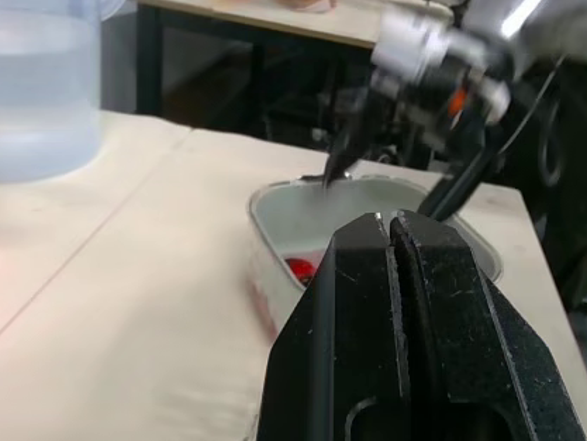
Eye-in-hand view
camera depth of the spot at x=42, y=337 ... 374mm.
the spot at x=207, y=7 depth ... 1230mm.
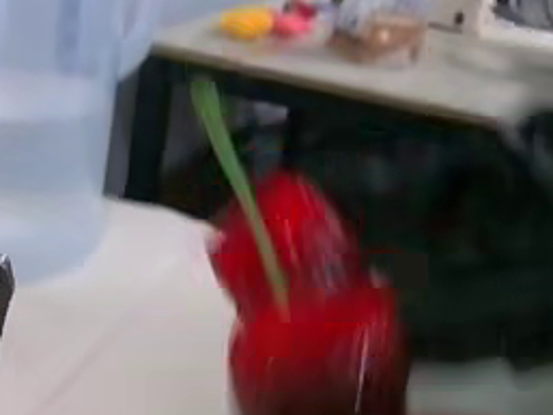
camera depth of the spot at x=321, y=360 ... 128mm.
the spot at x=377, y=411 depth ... 131mm.
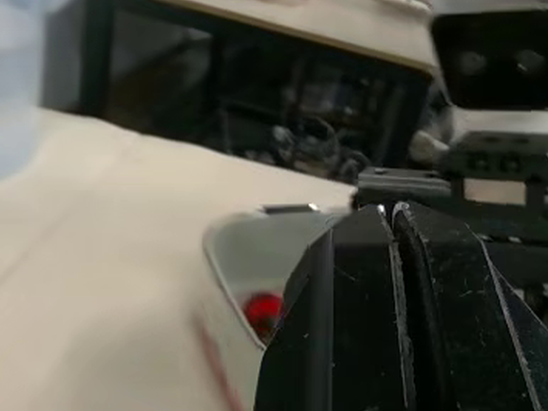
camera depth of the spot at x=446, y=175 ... 201mm.
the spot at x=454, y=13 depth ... 181mm.
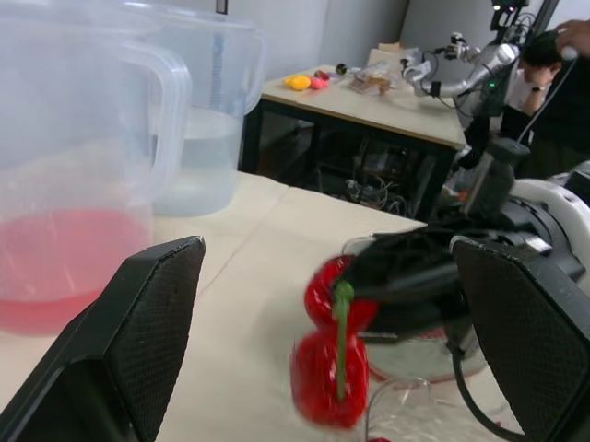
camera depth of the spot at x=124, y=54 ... 255mm.
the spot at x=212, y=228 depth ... 519mm.
